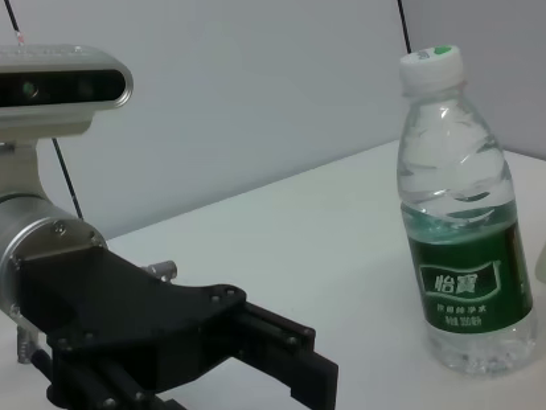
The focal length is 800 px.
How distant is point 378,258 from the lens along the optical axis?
63.4cm

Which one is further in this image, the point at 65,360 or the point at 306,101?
the point at 306,101

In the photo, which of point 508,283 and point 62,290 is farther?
point 508,283

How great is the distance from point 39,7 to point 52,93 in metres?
0.449

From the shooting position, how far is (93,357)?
301mm

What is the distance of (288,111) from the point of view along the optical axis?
881mm

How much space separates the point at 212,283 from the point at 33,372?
157 mm

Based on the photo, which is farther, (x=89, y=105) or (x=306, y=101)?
(x=306, y=101)

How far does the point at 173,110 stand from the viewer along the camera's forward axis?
0.840 metres

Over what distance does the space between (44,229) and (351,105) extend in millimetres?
572

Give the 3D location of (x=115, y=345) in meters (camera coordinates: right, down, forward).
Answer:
(-0.059, 0.053, 0.303)

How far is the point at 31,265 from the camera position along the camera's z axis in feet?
1.208

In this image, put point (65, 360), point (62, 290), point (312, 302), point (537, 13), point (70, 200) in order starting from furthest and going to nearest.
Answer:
point (70, 200) → point (537, 13) → point (312, 302) → point (62, 290) → point (65, 360)

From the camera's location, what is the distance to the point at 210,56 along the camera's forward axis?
0.835 m

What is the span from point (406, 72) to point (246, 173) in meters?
0.485

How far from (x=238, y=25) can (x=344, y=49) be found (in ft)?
0.410

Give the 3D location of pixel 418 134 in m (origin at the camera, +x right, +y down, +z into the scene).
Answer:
(0.076, -0.037, 0.423)

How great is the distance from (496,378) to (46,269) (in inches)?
9.82

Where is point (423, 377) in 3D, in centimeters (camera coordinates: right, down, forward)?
(8.6, 9.8, 46.8)

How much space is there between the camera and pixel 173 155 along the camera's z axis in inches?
33.64

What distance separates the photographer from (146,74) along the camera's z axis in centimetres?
82.0

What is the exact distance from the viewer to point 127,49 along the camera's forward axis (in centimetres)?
80.7

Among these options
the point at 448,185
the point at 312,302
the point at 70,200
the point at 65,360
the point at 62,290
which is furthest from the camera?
the point at 70,200
